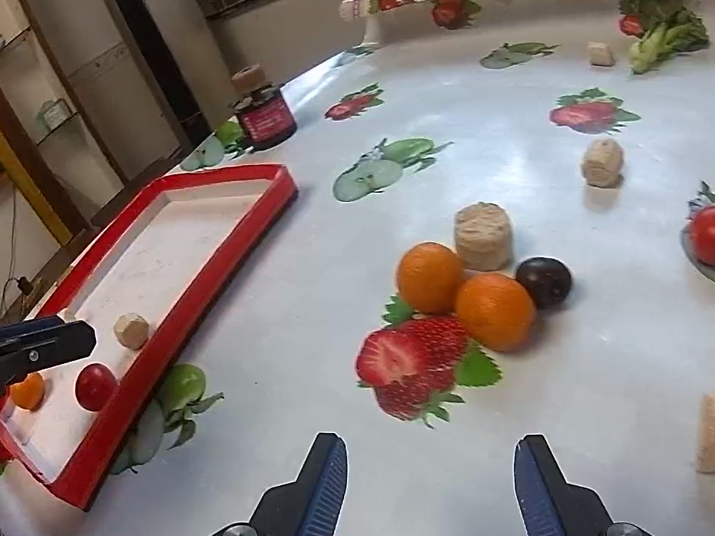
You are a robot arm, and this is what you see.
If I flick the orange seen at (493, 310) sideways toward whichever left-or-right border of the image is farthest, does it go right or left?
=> left
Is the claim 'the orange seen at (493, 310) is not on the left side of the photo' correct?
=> yes
